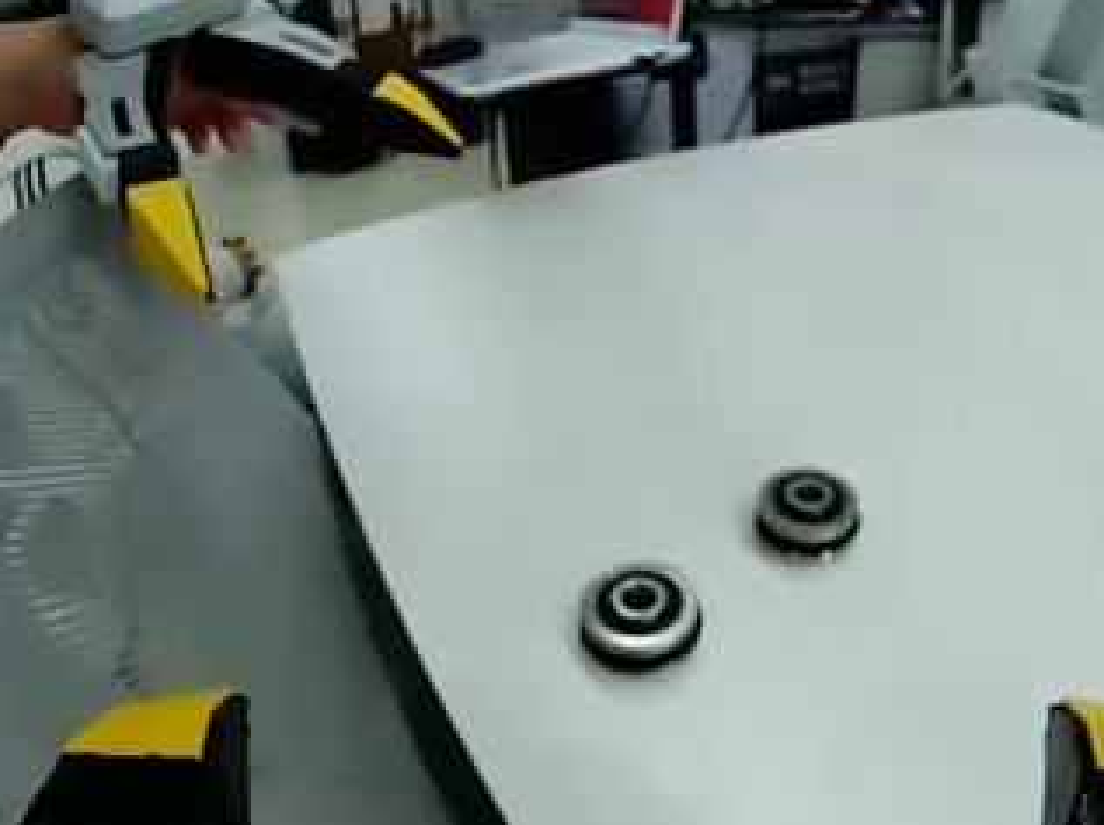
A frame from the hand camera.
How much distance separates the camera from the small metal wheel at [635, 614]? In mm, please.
Its depth is about 246 millimetres.

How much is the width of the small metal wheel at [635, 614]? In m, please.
Roughly 0.041 metres.

